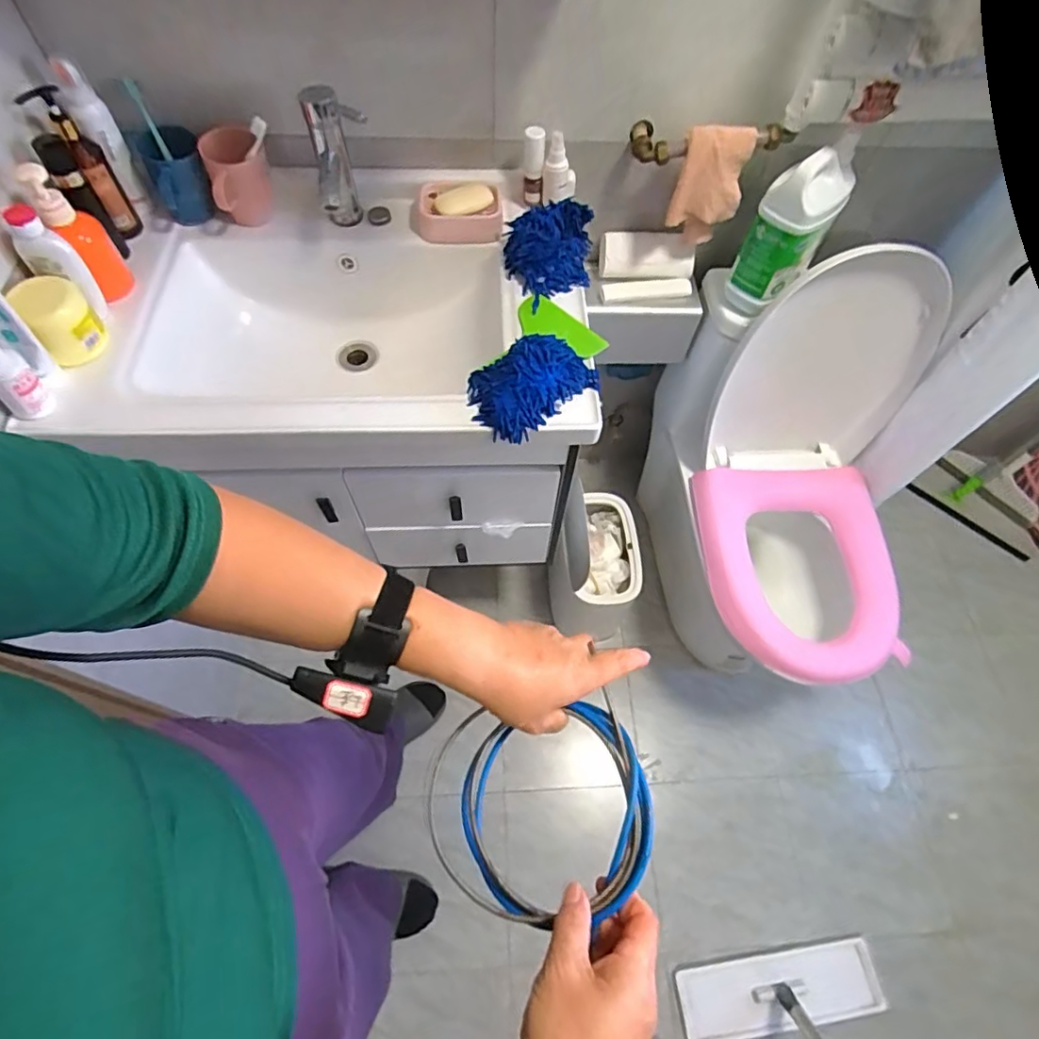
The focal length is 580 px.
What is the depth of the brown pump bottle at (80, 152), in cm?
75.5
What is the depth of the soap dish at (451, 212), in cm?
86.2
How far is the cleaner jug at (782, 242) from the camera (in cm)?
85.6
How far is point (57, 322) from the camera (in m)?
0.680
